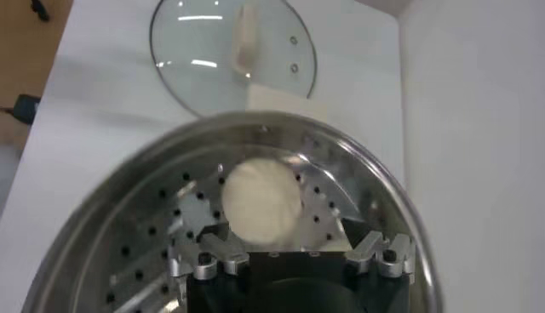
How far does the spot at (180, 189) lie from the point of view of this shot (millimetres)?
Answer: Approximately 258 mm.
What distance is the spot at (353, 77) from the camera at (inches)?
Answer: About 21.4 in.
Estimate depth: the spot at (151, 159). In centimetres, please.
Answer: Approximately 19.4 cm.
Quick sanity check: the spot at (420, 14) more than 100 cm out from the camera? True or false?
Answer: False.
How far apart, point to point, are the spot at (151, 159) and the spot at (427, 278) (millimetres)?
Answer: Around 242 mm, point to point.
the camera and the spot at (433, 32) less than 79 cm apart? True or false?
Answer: True.
